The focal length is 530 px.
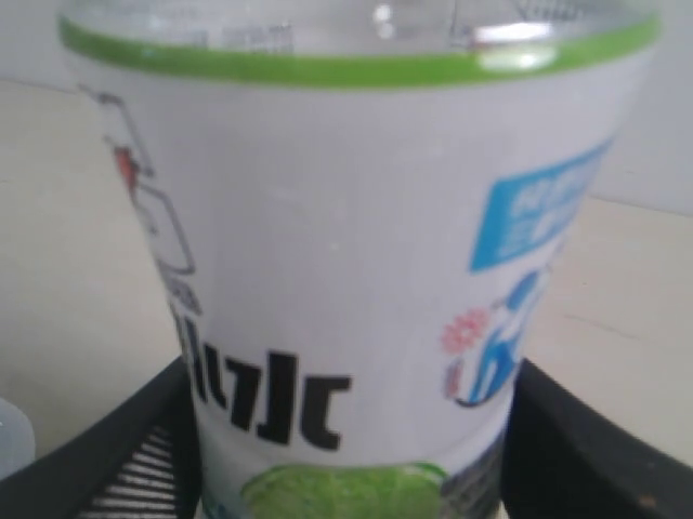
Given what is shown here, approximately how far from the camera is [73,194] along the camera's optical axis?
36.6 centimetres

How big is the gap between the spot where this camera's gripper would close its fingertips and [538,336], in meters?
0.170

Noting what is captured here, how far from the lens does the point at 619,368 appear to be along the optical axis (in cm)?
24.7

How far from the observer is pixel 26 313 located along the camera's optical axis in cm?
26.3

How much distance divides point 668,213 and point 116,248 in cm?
35.3

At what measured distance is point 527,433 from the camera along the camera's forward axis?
0.287ft

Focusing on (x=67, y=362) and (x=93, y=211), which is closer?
(x=67, y=362)

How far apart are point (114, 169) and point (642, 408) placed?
366 millimetres

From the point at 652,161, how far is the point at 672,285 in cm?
8.5

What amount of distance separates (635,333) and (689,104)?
14.6 centimetres

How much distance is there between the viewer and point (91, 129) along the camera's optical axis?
461 millimetres

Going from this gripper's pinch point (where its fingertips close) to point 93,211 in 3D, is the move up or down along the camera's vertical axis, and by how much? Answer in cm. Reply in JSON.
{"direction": "up", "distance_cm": 5.1}

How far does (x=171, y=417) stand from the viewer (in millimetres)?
86

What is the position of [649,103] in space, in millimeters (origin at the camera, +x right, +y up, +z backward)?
(182, 81, -323)

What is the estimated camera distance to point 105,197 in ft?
1.190

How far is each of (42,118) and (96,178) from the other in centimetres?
14.5

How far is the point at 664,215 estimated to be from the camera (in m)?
0.358

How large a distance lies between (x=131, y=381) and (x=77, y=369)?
26 mm

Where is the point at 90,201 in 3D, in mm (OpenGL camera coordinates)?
(-169, 24, -358)

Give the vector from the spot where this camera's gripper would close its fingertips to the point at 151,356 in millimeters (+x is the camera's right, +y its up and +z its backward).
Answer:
(-88, -20, -121)

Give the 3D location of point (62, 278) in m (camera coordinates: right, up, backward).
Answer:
(-0.151, -0.022, -0.287)

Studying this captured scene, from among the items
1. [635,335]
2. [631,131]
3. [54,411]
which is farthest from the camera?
[631,131]

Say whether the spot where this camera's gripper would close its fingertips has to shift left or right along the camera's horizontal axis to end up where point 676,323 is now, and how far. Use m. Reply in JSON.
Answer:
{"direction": "right", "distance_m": 0.167}

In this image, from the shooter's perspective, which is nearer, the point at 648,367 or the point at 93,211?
the point at 648,367

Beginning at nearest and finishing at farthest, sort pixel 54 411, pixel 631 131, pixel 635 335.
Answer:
pixel 54 411 → pixel 635 335 → pixel 631 131

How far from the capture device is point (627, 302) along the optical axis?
28.7 cm
